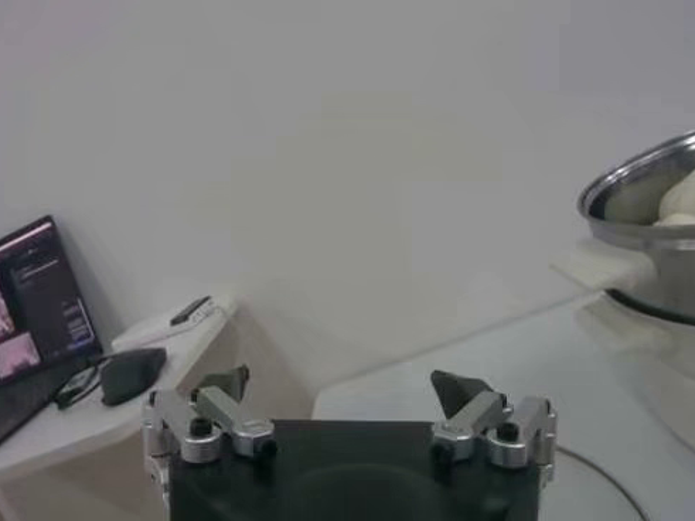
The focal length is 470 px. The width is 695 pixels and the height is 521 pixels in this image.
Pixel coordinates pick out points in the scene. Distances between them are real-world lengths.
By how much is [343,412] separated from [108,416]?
1.101 ft

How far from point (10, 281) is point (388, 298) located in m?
0.652

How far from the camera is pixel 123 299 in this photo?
791mm

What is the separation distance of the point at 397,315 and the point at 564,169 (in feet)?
1.071

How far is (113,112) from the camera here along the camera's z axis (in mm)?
712

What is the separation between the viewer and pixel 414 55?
658 mm

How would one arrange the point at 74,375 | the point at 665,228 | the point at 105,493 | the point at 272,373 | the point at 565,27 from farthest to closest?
the point at 105,493 → the point at 272,373 → the point at 74,375 → the point at 565,27 → the point at 665,228

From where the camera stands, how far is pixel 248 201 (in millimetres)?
730

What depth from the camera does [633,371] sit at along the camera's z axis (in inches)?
20.80

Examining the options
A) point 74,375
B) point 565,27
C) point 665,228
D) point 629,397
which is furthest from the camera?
point 74,375

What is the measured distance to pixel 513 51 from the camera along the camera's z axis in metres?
0.647

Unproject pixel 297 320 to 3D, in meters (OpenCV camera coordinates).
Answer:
(-0.084, 0.100, 0.774)

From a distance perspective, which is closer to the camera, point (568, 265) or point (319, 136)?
point (568, 265)

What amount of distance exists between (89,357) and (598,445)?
0.735 meters

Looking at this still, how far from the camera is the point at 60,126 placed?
2.378 ft

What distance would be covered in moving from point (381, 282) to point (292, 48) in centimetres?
37.3

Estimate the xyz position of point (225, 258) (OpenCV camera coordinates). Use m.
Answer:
(-0.201, -0.004, 0.757)

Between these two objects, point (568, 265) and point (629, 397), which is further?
point (629, 397)

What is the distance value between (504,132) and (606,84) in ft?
0.472

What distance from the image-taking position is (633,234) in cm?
34.3

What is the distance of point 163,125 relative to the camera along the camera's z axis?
0.711 metres

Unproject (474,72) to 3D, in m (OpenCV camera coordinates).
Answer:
(0.177, -0.261, 0.658)
